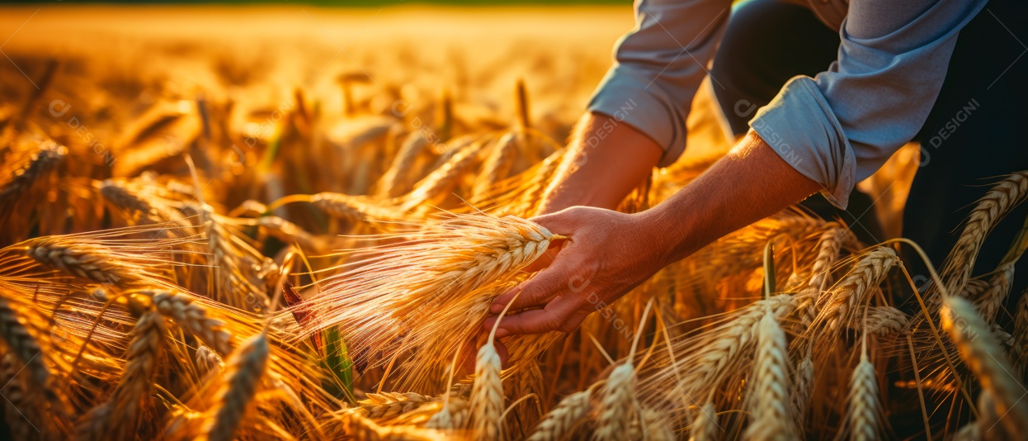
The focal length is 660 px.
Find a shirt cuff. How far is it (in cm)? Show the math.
Pixel: (809, 138)
Edges: (778, 92), (848, 202)
Size in the image = √((848 - 778)² + (202 - 92)²) = 130 px
Actual size ≈ 11.0 cm
Distance = focal length × actual size / size in the image = 660 × 11.0 / 130 = 55.8 cm
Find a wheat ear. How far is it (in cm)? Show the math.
Pixel: (79, 260)
Edges: (29, 246), (133, 277)
Size in the image = √((133 - 29)² + (277 - 246)²) = 109 px
Actual size ≈ 8.5 cm
Distance = focal length × actual size / size in the image = 660 × 8.5 / 109 = 51.5 cm
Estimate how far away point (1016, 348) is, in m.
0.564
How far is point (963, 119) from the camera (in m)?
0.639
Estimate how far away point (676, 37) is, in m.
0.751
